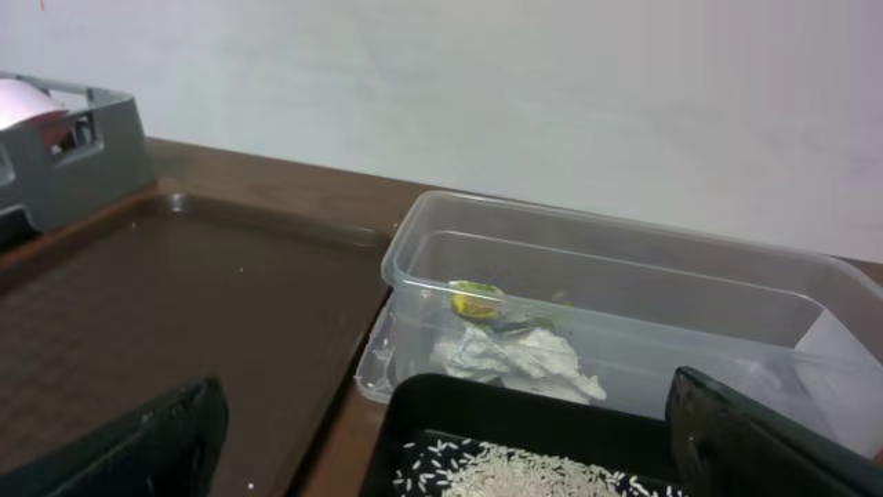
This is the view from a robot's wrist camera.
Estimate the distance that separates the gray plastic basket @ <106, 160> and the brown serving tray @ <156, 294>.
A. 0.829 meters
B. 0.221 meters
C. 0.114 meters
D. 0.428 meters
B
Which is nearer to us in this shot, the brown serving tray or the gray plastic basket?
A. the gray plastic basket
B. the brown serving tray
B
